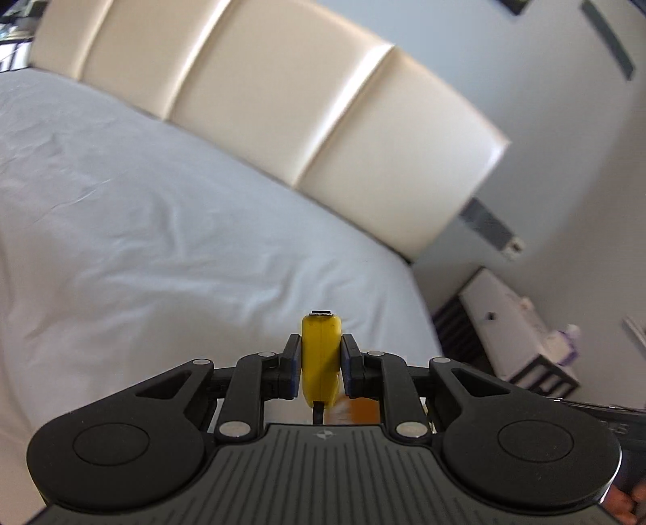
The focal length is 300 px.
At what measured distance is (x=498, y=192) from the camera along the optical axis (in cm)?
87.0

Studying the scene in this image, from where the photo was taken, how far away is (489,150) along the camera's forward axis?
0.731 metres

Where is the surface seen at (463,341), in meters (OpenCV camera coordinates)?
(0.567, 0.295, 1.126)

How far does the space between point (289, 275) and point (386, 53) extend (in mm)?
624

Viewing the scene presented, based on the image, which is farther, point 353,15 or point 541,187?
point 541,187

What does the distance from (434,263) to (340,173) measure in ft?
1.562

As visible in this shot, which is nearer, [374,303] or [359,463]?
[359,463]

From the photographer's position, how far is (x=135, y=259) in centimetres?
33.6

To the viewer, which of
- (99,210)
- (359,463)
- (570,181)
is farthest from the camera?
(570,181)

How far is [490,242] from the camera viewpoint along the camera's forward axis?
0.968m

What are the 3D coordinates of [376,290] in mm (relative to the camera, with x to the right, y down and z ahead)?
(111, 44, 650)

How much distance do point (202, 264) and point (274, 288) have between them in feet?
0.381

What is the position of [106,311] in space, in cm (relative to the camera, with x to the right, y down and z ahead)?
(-23.3, 4.4, 25.8)

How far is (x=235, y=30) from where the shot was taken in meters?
0.590

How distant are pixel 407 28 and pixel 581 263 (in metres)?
1.060

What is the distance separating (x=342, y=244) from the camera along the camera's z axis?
0.736 m

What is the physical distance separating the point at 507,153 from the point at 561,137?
249 mm

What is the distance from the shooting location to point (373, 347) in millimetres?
481

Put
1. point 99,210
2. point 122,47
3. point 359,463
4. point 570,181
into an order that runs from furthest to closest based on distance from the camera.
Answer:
1. point 570,181
2. point 122,47
3. point 99,210
4. point 359,463

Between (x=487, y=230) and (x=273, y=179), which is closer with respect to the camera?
(x=273, y=179)

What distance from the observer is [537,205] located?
2.865 ft

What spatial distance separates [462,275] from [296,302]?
800 mm

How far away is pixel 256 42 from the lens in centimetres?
61.2
